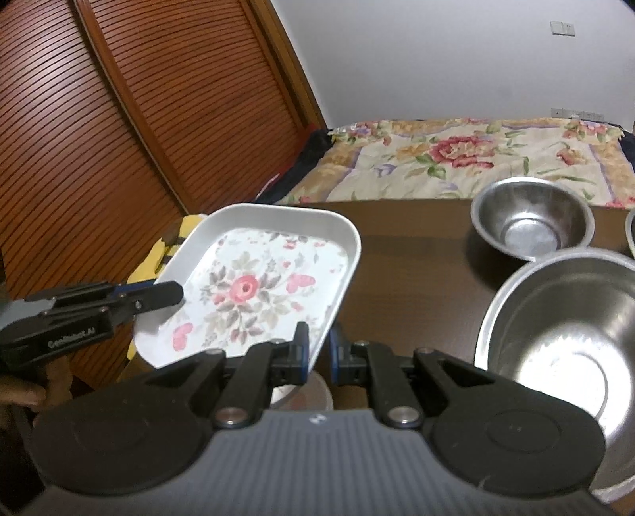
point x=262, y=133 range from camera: 107.5 centimeters
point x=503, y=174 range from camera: 73.9 centimeters
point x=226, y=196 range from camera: 96.8 centimeters
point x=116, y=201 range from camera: 67.6 centimeters
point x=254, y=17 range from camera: 89.5 centimeters
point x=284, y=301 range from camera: 16.9 centimeters
